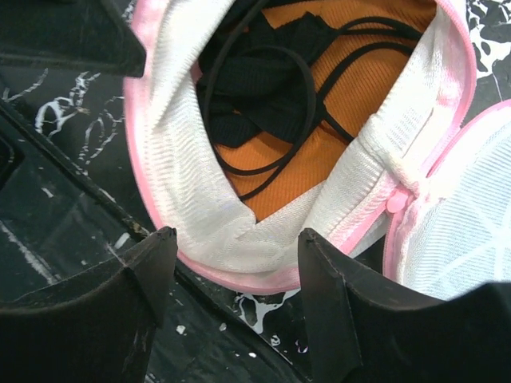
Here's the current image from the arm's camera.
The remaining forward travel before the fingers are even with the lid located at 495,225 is 3.0 centimeters.
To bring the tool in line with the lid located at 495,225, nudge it right.
